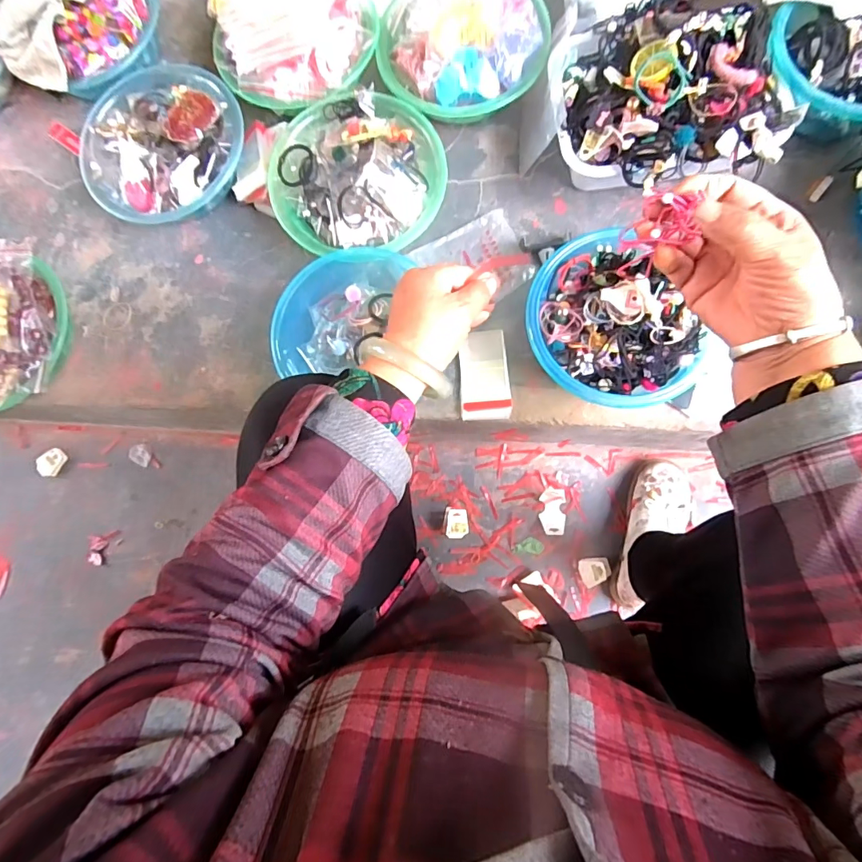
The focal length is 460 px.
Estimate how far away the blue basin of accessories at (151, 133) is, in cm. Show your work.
Endpoints: (79, 144), (243, 144)
Real size ≈ 23.9 cm
Apparent size = 243 - 79 = 164 px
Distance from the camera = focal length × real size / apparent size = 460 × 23.9 / 164 = 67.0 cm
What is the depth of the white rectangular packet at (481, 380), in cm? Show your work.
Endpoints: (481, 331), (487, 419)
Real size ≈ 12.2 cm
Apparent size = √((487 - 481)² + (419 - 331)²) = 88 px
Distance from the camera = focal length × real size / apparent size = 460 × 12.2 / 88 = 63.8 cm
